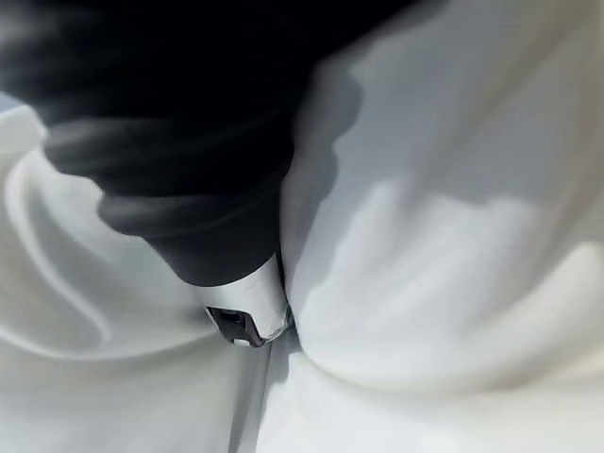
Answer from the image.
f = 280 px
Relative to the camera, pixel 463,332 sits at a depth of 3.0 in.
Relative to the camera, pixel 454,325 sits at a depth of 3.0 in.
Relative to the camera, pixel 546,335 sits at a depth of 2.6 in.
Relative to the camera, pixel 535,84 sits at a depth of 2.4 in.
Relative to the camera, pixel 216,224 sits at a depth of 2.4 in.
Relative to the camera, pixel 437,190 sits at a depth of 2.9 in.
